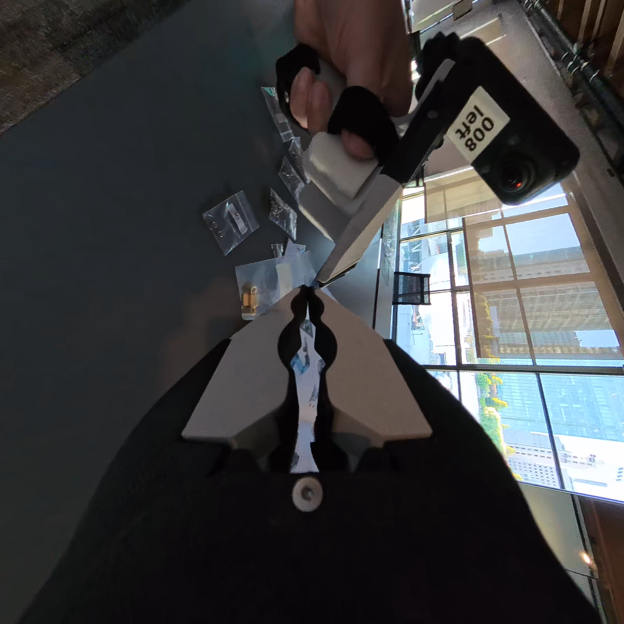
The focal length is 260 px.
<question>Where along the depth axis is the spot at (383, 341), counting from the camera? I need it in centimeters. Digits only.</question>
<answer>9.5</answer>
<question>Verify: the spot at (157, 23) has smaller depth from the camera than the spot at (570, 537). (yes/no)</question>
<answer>Yes.</answer>
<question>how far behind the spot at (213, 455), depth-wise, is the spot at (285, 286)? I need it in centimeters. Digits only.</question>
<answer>18.9</answer>
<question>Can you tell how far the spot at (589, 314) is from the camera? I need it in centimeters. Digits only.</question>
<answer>301.5</answer>
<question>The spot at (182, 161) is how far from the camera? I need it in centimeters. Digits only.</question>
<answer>21.3</answer>
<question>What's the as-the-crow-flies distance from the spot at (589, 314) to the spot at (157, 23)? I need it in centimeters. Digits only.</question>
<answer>435.6</answer>
